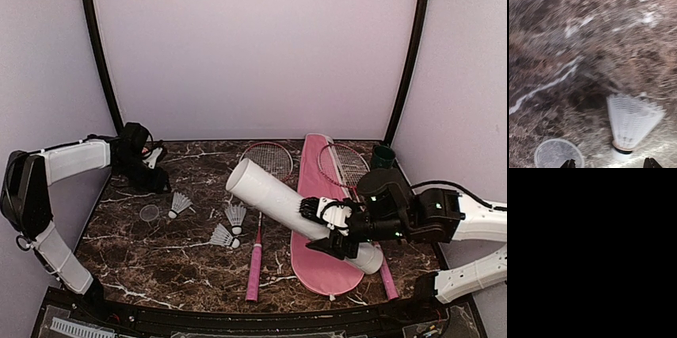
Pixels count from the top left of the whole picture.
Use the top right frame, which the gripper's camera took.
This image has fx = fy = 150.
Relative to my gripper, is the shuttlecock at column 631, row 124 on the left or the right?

right

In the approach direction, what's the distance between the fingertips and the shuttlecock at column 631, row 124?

5 centimeters

